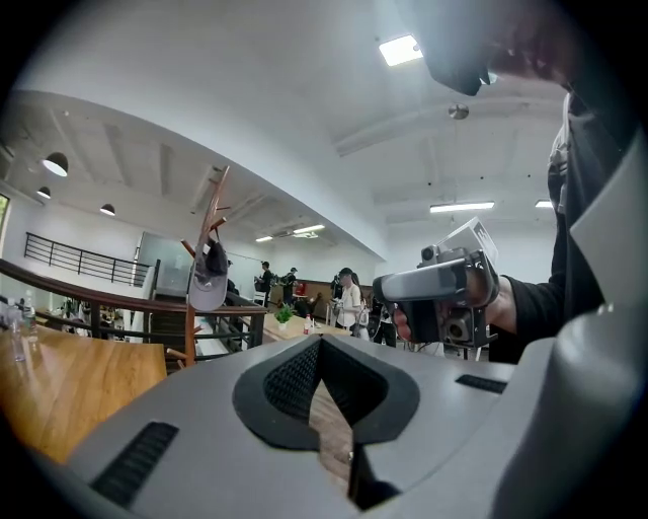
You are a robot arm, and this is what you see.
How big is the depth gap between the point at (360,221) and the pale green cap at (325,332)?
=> not in this picture
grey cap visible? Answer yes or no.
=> yes
